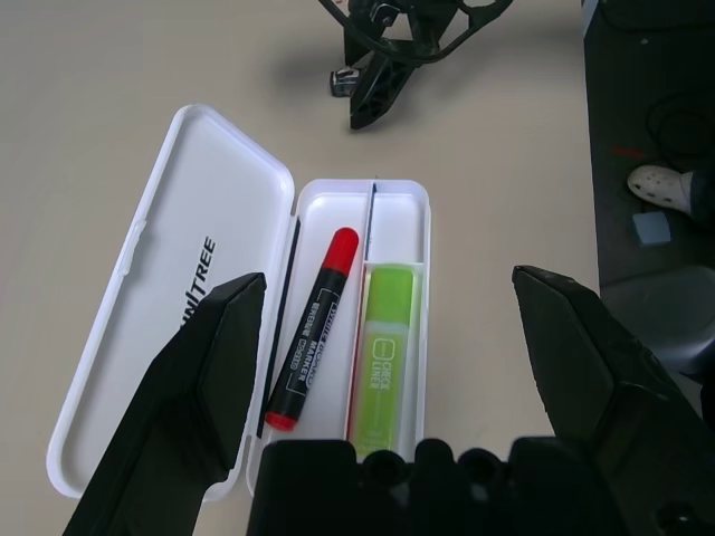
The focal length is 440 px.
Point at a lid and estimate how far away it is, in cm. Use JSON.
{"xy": [168, 279], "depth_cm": 21.3}
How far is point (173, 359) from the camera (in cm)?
8.4
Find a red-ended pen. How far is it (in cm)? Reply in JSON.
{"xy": [313, 328], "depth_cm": 24.6}
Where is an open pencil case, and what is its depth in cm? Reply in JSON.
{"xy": [418, 192], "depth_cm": 29.1}
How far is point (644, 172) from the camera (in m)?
1.187
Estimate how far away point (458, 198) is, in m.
0.299
